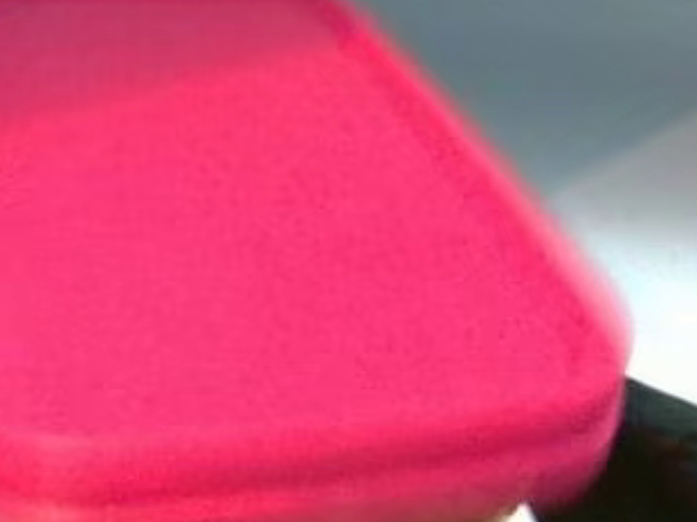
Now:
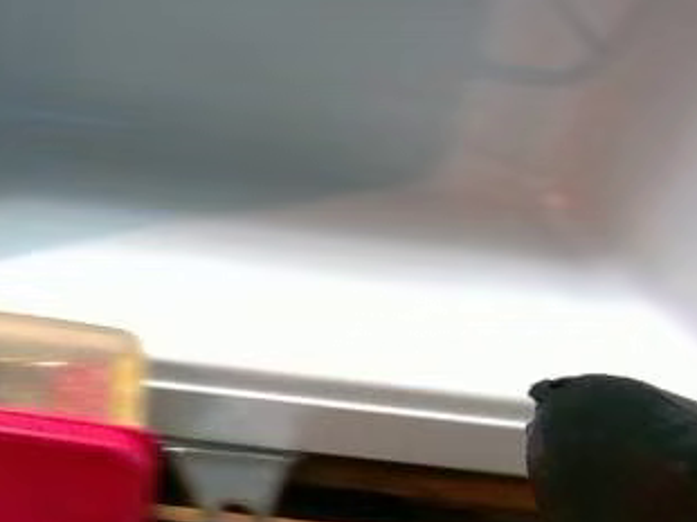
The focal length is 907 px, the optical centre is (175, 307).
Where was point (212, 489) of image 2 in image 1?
out of view
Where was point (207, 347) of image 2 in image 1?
out of view
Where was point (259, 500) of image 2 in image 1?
out of view
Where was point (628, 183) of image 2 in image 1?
out of view
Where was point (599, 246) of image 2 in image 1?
out of view
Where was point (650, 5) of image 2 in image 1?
out of view
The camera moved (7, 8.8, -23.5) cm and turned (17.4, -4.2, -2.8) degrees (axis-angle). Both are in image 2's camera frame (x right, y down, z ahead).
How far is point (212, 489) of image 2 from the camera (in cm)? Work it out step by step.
Same point in image 1: out of view, so can't triangulate
Depth by eye ≈ 29.9 cm
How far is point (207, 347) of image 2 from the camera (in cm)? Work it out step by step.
Same point in image 1: out of view, so can't triangulate
Depth by eye ≈ 31.3 cm
